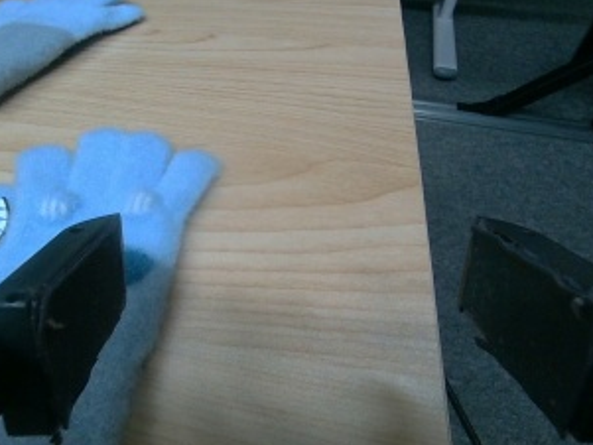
Question: closer to camera: the spot at pixel (x=351, y=351) or the spot at pixel (x=513, y=170)? Answer in a sentence.
Answer: Measured from the camera, the closer of the spot at pixel (x=351, y=351) and the spot at pixel (x=513, y=170) is the spot at pixel (x=351, y=351).

Question: closer to camera: the spot at pixel (x=211, y=99) or the spot at pixel (x=432, y=384)? Answer in a sentence.
Answer: Measured from the camera, the closer of the spot at pixel (x=211, y=99) and the spot at pixel (x=432, y=384) is the spot at pixel (x=432, y=384).

Question: closer to camera: the spot at pixel (x=89, y=406) or the spot at pixel (x=509, y=46)? Answer in a sentence.
Answer: Measured from the camera, the closer of the spot at pixel (x=89, y=406) and the spot at pixel (x=509, y=46) is the spot at pixel (x=89, y=406).

Question: Camera distance of the spot at pixel (x=501, y=117) in centimetres? Answer in a sentence.
Answer: The z-distance from the camera to the spot at pixel (x=501, y=117) is 125.8 cm.

